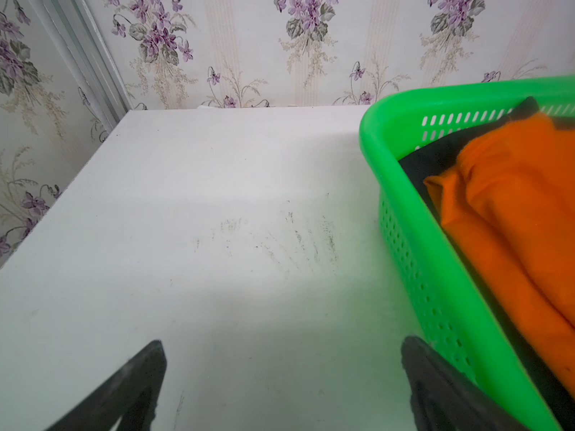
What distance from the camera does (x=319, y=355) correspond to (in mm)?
164

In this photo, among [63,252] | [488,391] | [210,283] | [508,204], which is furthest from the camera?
[63,252]

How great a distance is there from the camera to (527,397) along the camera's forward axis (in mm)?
68

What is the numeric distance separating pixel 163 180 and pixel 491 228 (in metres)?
0.304

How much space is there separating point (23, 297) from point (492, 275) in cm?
34.1

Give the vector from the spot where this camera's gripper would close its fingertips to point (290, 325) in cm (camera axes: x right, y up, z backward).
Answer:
(0.3, -2.5, -8.1)

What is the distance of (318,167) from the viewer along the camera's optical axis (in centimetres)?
28.9

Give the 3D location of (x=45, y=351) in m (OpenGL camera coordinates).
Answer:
(-0.169, -0.089, -0.170)

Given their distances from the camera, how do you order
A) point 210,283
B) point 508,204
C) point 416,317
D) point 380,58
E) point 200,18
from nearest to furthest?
point 508,204 → point 416,317 → point 210,283 → point 200,18 → point 380,58

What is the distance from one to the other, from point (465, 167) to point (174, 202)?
25.9 cm

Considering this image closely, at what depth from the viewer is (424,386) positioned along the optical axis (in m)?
0.084

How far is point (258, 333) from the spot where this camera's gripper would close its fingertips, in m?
0.086

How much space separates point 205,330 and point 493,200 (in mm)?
207

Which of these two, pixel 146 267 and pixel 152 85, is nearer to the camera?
pixel 146 267

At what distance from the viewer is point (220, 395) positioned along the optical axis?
15.1cm

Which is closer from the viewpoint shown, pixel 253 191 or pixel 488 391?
pixel 488 391

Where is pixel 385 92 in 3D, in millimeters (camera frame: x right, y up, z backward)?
(163, 193, -402)

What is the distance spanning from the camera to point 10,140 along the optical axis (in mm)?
266

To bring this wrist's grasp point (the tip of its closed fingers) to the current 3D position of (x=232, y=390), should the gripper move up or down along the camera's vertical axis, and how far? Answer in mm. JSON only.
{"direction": "down", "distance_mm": 54}

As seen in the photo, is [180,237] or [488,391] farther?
[180,237]

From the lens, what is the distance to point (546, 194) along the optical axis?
14.3 cm

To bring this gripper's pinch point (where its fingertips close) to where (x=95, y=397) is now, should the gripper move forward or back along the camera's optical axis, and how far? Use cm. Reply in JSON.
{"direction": "back", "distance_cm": 3.1}

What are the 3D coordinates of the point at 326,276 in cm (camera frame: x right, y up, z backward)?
(3.2, -4.7, -20.0)

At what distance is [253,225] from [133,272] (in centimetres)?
10.9

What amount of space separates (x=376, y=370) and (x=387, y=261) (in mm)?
80

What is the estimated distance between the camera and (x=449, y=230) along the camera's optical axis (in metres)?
0.164

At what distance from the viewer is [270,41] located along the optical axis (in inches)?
13.98
